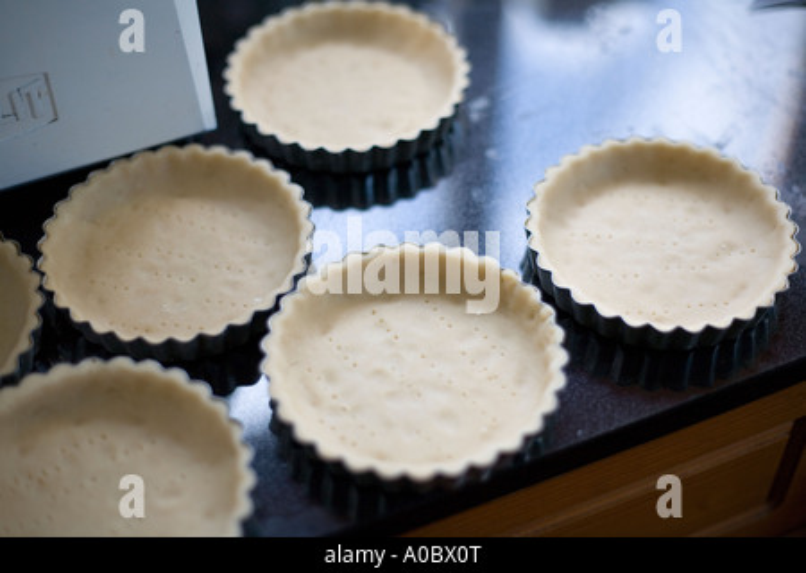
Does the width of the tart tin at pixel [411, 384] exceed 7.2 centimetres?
Yes.
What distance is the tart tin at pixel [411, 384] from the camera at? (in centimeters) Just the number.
62.6
